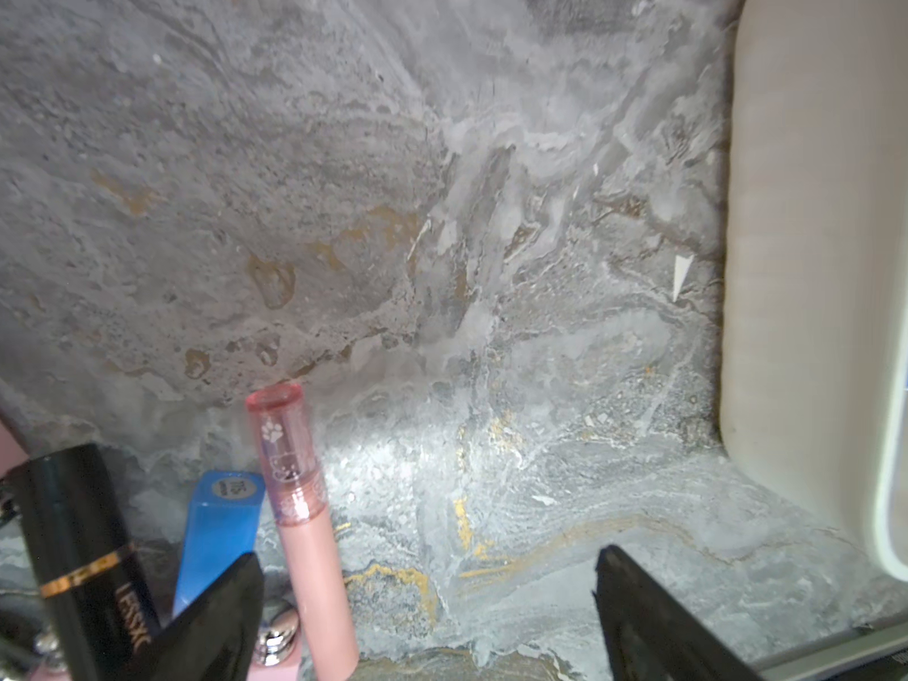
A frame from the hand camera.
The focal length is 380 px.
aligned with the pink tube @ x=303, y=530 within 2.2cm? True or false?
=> false
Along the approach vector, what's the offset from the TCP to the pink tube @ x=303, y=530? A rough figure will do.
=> 2cm
